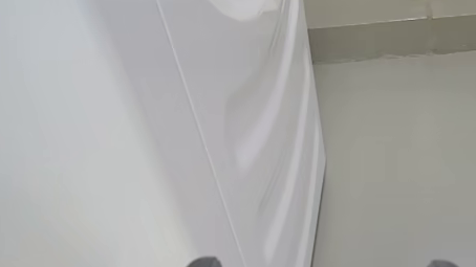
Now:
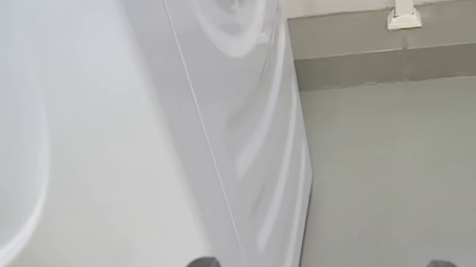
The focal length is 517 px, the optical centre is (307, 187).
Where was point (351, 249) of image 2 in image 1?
[370, 248]
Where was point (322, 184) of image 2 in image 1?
[335, 172]
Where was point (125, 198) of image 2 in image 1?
[87, 209]
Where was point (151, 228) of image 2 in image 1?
[125, 247]
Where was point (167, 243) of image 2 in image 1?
[146, 265]
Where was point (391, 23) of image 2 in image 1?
out of view
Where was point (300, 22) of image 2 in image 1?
out of view
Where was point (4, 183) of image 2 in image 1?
out of view
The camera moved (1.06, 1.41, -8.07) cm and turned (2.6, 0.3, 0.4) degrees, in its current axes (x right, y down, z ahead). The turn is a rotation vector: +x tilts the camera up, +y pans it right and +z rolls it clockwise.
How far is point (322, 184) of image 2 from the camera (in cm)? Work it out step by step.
In image 1: (335, 172)
Lens distortion: small
Corrected for the turn = (335, 172) rotated by (-2.6, -0.3, -0.4) degrees = (332, 195)
Shift in y = 195 - 184 = 11 px
Pixels from centre = 195 - 187 = 8 px
Depth = (focal length * move down - pixels from centre * move ahead) / shift = (517 * 1.41 - 8 * (-8.07)) / 11 = (728.97 - (-64.56)) / 11 = 793.53 / 11 = 72.1 cm
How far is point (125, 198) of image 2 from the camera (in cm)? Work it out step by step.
In image 1: (87, 209)
Lens distortion: small
Corrected for the turn = (87, 209) rotated by (-2.6, -0.3, -0.4) degrees = (83, 234)
Shift in x = 83 - 125 = -42 px
Pixels from centre = 83 - 307 = -224 px
Depth = (focal length * move right - pixels from centre * move ahead) / shift = (517 * 1.06 - (-224) * (-8.07)) / (-42) = (548.02 - 1807.68) / (-42) = -1259.66 / (-42) = 30.0 cm
